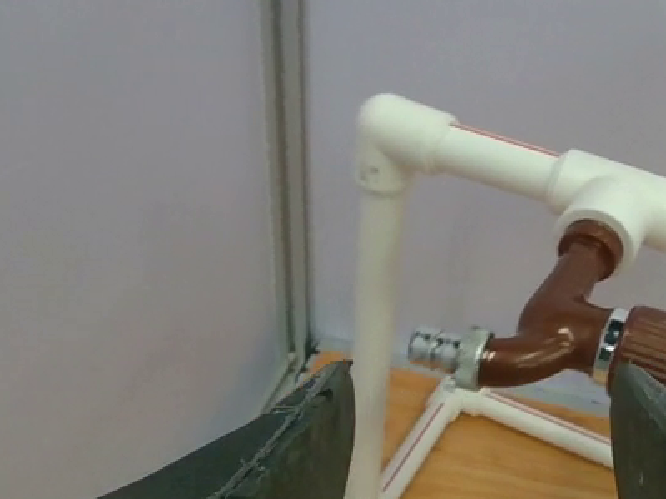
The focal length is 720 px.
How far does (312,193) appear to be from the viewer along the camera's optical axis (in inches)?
28.83

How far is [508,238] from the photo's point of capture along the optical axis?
2.228 ft

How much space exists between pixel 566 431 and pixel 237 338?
33.0 centimetres

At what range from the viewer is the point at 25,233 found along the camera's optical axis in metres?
0.435

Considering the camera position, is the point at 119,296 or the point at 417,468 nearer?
the point at 119,296

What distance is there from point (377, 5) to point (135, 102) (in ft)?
0.723

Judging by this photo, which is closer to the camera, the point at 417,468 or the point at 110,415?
the point at 110,415

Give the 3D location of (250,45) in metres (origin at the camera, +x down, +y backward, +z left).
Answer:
(-0.163, -0.614, 0.062)

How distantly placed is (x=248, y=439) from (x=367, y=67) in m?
0.569

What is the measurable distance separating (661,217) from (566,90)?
30.5cm

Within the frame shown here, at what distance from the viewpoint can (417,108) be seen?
14.48 inches

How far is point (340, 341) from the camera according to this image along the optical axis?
2.681ft

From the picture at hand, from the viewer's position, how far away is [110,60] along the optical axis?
1.535ft

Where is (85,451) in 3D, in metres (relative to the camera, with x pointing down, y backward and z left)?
(0.138, -0.525, 0.163)

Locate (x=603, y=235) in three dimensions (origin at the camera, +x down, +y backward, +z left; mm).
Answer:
(-6, -289, -114)

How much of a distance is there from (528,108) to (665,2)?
5.43 inches

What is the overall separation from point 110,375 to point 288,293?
0.270 meters

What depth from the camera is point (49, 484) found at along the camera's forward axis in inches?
19.51

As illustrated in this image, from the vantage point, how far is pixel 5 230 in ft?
1.383

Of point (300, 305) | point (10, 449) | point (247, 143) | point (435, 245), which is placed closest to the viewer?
point (10, 449)

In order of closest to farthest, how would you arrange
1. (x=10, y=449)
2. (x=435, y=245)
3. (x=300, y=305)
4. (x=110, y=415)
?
(x=10, y=449) → (x=110, y=415) → (x=435, y=245) → (x=300, y=305)

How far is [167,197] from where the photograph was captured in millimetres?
553

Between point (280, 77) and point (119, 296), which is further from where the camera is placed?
point (280, 77)
